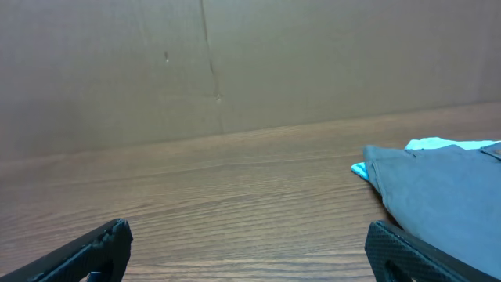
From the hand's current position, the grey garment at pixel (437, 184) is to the right.
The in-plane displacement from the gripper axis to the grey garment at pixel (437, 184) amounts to 9.1 inches right and 4.2 inches down.
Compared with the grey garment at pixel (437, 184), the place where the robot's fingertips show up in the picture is lower.
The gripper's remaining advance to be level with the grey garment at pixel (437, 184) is 7.5 inches.
